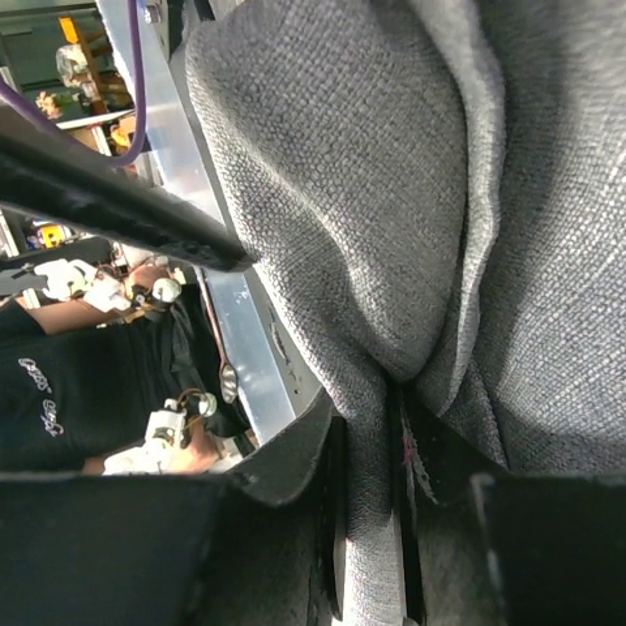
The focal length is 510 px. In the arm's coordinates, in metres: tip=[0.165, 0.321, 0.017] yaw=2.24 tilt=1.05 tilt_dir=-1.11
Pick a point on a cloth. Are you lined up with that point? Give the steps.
Cloth: pixel (514, 208)
Spot straight below the gripper: (404, 370)
Gap right in the image ≈ 0.033 m
Gap up in the image ≈ 0.069 m
Image right, in the arm's axes = (cos(yaw), sin(yaw)) = (cos(2.24), sin(2.24)) = (-0.620, 0.784)
Image up, in the arm's axes = (-sin(yaw), cos(yaw)) = (-0.784, -0.620)
Move = gap right · image right + gap up · image up = 0.033 · (-0.620, 0.784) + 0.069 · (-0.784, -0.620) = (-0.075, -0.017) m
New position = tip + move = (0.165, 0.321) + (-0.075, -0.017) = (0.090, 0.304) m
Length of the move = √((-0.075)² + (-0.017)²) = 0.077 m
Lined up (within 0.02 m)? 0.077 ≥ 0.02, so no
